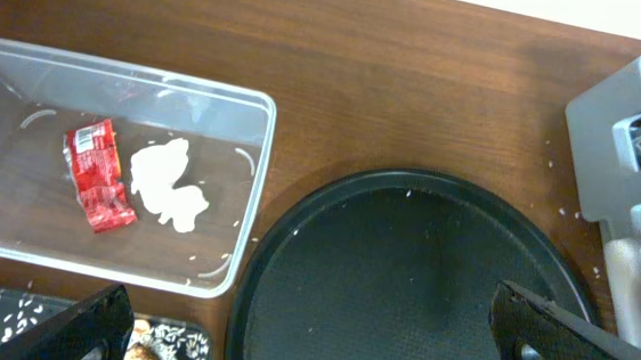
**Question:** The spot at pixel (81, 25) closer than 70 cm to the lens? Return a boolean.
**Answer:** true

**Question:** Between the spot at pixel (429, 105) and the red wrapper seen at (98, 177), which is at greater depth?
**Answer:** the spot at pixel (429, 105)

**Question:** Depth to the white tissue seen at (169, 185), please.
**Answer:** ~38.1 cm

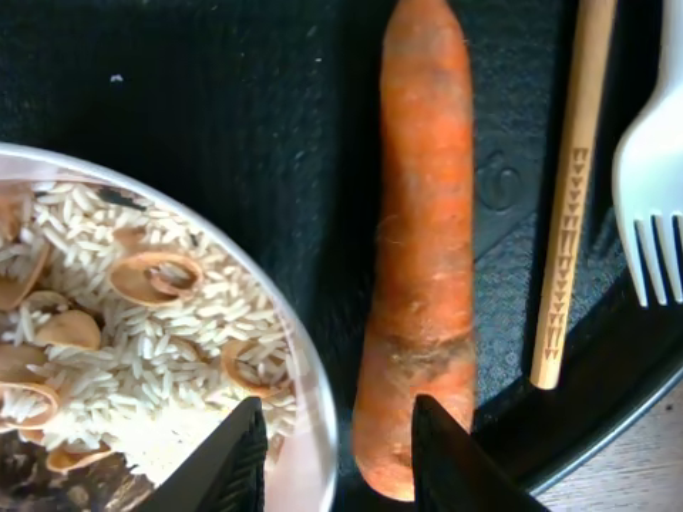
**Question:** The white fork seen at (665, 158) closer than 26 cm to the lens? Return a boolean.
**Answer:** true

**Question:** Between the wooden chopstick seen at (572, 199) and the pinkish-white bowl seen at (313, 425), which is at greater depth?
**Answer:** the wooden chopstick

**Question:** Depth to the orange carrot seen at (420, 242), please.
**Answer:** ~10.6 cm

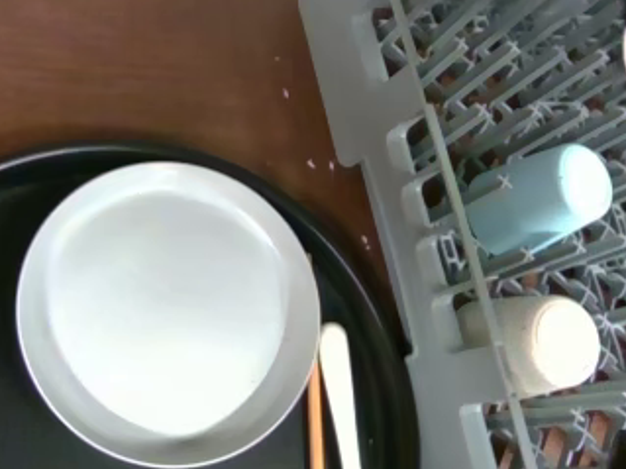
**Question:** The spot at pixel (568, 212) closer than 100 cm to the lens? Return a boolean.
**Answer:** true

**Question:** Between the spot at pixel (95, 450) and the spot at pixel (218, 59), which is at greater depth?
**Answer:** the spot at pixel (218, 59)

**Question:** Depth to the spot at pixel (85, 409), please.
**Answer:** ~35.6 cm

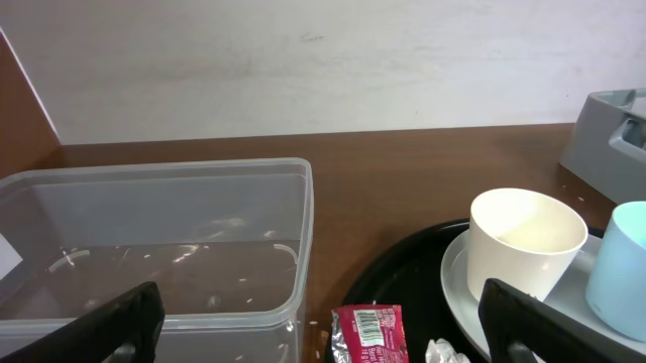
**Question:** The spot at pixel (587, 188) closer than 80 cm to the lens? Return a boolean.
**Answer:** true

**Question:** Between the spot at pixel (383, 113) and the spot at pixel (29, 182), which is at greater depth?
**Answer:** the spot at pixel (383, 113)

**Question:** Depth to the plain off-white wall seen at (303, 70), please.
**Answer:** ~57.0 cm

